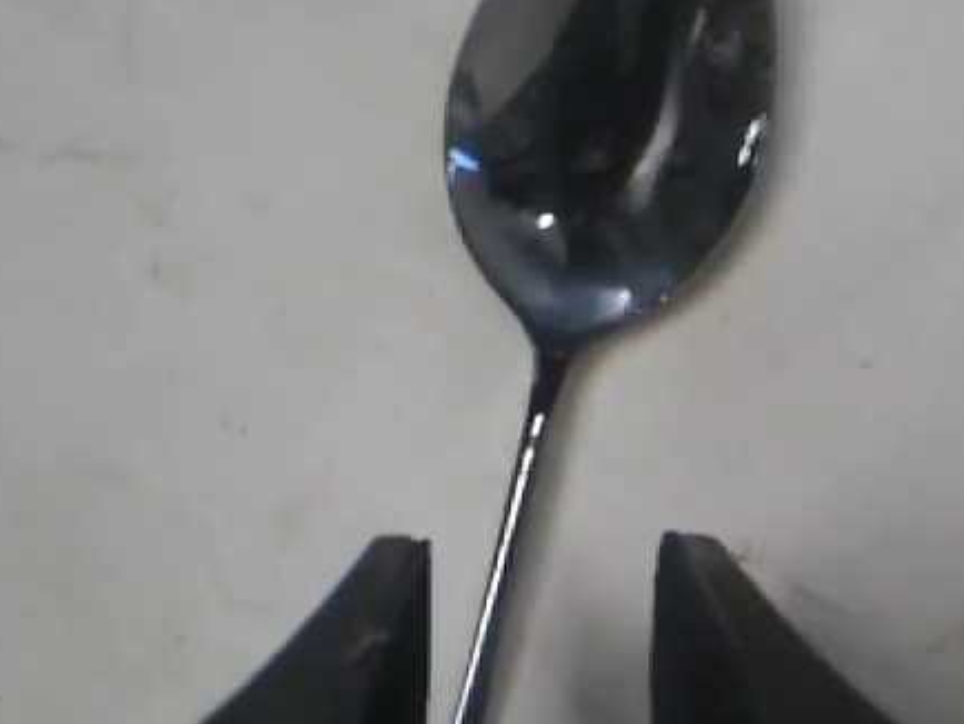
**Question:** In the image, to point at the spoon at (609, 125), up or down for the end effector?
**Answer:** up

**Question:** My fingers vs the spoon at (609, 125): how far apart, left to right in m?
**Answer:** right 0.008 meters

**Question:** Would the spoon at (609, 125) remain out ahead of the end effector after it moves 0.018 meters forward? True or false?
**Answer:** true

